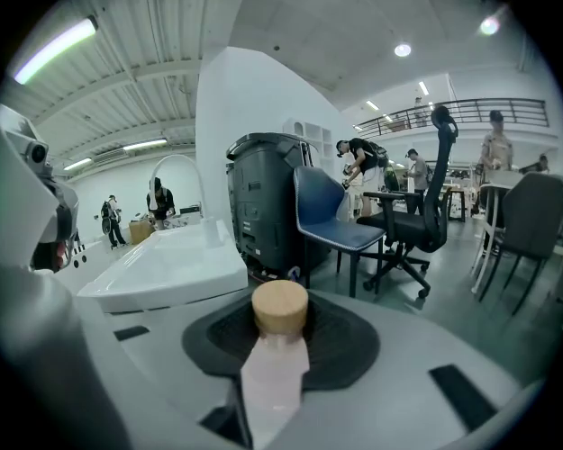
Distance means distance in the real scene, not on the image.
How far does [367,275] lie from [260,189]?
3.226 feet

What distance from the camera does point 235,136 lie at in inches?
63.43

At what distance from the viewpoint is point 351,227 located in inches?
29.56

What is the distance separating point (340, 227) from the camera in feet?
2.515

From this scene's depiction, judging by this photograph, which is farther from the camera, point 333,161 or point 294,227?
point 333,161

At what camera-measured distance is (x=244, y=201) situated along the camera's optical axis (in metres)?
0.928

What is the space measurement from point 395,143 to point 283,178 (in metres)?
5.341

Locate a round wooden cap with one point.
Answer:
(279, 305)

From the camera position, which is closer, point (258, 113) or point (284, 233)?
point (284, 233)

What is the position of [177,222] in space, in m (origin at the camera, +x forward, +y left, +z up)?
(1.167, 1.032, 0.021)

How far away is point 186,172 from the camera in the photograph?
3.282 meters

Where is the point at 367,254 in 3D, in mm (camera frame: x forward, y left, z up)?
(1020, -715, -246)

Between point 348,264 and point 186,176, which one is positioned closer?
point 348,264

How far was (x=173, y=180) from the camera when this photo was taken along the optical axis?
3131 millimetres

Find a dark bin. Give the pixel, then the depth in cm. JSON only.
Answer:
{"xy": [263, 211], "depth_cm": 81.4}

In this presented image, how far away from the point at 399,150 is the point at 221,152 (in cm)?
547.6

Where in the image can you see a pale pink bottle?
(274, 373)

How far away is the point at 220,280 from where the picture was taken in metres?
0.258

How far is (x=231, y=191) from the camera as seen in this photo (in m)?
1.112

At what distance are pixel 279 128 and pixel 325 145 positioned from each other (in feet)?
2.957
